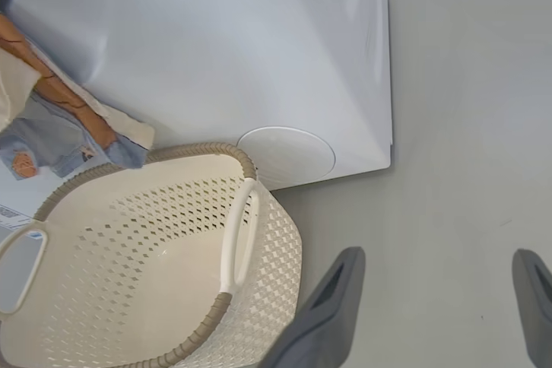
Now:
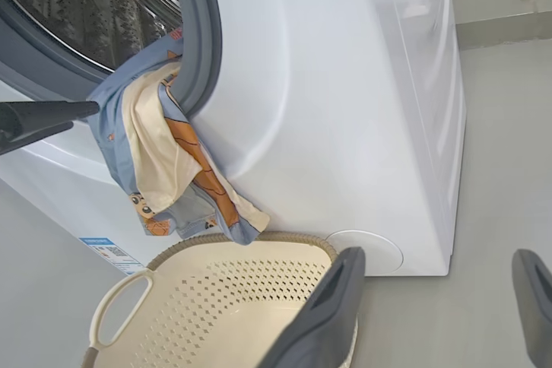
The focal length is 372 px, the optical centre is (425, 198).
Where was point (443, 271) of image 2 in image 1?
[384, 163]
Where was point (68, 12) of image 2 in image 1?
out of view
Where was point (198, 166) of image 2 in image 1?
[35, 72]
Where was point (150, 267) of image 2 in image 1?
[37, 217]
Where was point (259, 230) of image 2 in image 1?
[146, 147]
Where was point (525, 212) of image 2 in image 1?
[467, 84]
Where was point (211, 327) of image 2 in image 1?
[140, 273]
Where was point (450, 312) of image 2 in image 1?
[399, 204]
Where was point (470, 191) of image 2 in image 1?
[404, 72]
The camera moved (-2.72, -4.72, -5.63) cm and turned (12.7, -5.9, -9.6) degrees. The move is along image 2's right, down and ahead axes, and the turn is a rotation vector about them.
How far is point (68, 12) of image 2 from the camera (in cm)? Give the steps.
Match in image 1: out of view, so can't triangulate
Estimated depth ≈ 48.2 cm
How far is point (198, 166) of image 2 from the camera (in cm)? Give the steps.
Match in image 1: (35, 72)
Lens distortion: too large to triangulate
Estimated depth ≈ 38.6 cm
